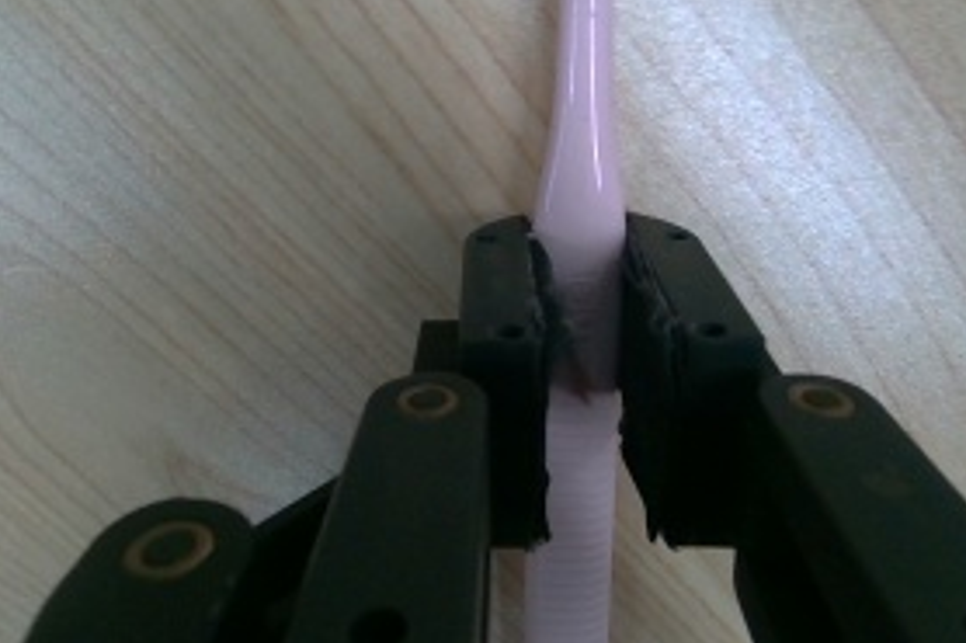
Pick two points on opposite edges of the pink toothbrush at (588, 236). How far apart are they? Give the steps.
Actual size ~ 1.1 cm
Edges: (532, 235), (623, 237)
Size in pixels = sqrt((623 - 532)**2 + (237 - 235)**2) = 91 px
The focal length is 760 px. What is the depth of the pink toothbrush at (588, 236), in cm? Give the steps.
Distance from the camera = focal length * actual size / size in pixels = 760 * 1.1 / 91 = 9.2 cm
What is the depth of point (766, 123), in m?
0.108
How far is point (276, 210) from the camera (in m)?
0.109
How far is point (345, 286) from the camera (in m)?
0.112
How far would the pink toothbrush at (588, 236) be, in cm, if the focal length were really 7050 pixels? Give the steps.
Distance from the camera = focal length * actual size / size in pixels = 7050 * 1.1 / 91 = 85.2 cm
